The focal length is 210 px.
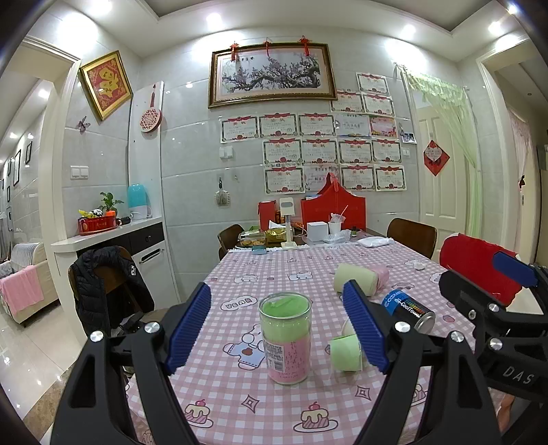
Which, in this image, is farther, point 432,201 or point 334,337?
point 432,201

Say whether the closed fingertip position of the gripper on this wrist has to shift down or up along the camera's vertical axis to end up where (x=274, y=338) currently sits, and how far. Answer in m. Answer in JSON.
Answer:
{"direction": "down", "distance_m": 0.102}

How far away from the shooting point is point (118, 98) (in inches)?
45.05

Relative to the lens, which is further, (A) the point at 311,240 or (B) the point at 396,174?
(B) the point at 396,174

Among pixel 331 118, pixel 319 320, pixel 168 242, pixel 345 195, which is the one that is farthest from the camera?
pixel 168 242

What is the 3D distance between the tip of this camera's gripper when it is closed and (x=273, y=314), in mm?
170

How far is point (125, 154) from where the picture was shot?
4.575 feet

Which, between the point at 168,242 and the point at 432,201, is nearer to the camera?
the point at 168,242

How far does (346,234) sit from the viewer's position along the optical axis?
101.5 cm

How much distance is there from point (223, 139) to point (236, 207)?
1.697 feet

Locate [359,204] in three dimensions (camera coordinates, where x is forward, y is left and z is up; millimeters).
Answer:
(1276, -540, 153)

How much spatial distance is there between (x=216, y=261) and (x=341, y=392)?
147.4 centimetres

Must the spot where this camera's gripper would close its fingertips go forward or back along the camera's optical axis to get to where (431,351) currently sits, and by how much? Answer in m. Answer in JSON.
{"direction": "back", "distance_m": 0.072}

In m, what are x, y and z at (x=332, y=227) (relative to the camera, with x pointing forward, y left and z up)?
(1.117, -0.307, 0.005)

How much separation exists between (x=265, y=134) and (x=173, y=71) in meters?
1.098

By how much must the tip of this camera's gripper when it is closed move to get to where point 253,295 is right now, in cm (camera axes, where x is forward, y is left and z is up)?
(43.2, 6.0, -14.9)

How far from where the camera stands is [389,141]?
138.6 cm

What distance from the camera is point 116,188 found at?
4.273 feet

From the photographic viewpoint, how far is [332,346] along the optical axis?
0.276 metres

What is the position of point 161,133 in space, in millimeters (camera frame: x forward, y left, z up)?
(1426, 937, 785)

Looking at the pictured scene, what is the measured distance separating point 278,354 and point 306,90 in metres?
1.635

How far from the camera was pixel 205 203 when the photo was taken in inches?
59.76

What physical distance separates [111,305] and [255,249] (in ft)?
2.661

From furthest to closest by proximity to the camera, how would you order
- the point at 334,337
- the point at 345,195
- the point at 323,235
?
the point at 345,195
the point at 323,235
the point at 334,337

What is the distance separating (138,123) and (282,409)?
202.9 centimetres

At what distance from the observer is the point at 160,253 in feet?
4.766

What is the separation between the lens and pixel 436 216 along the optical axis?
6.503 feet
